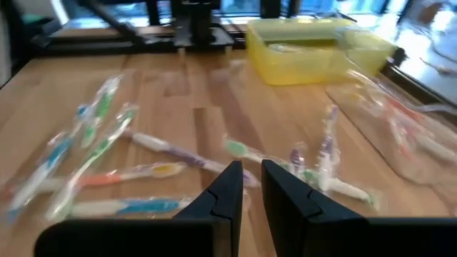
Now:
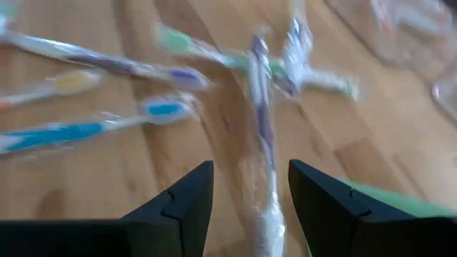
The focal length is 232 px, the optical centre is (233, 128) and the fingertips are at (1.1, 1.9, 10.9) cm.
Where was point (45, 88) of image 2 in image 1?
[145, 171]
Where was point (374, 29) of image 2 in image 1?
[395, 153]
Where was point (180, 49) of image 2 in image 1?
[238, 154]
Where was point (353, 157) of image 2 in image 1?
out of view
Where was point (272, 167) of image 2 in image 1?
out of view
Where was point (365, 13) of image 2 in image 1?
[387, 138]
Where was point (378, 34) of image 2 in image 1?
[399, 158]
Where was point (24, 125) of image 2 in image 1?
[128, 196]
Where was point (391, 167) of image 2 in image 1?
out of view
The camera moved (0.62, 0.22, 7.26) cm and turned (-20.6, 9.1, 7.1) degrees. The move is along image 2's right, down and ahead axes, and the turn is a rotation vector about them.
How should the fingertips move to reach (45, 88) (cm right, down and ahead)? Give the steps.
Match in image 1: (145, 171)
Lens distortion: small
Without the rotation = (145, 171) rotated by (20.6, -9.1, -7.1) degrees = (102, 101)
Shift in x = 102 - 45 = 57 px
Pixels from centre = 102 - 233 = -131 px
Depth = (focal length × move right - pixels from centre × move ahead) / shift = (232 × 0.62 - (-131) × 7.26) / 57 = (143.84 - (-951.06)) / 57 = 1094.9 / 57 = 19.2 cm
Right of the camera ≈ -15.8 cm
Down from the camera ≈ -3.3 cm
From the fingertips = (right, down, depth) - fingertips = (-15.8, -3.3, 19.2) - (1.1, 1.9, 10.9) = (-16.9, -5.2, 8.3) cm
Between the fingers? no
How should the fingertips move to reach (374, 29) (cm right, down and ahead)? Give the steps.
Match in image 1: (395, 153)
Lens distortion: small
Without the rotation = (395, 153) rotated by (20.6, -9.1, -7.1) degrees = (347, 52)
Shift in x = 347 - 374 = -27 px
Pixels from centre = 347 - 233 = 114 px
Depth = (focal length × move right - pixels from centre × move ahead) / shift = (232 × 0.62 - 114 × 7.26) / (-27) = (143.84 - 827.64) / (-27) = -683.8 / (-27) = 25.3 cm
Right of the camera ≈ 15.6 cm
Down from the camera ≈ -10.9 cm
From the fingertips = (right, down, depth) - fingertips = (15.6, -10.9, 25.3) - (1.1, 1.9, 10.9) = (14.5, -12.8, 14.4) cm
Between the fingers? no
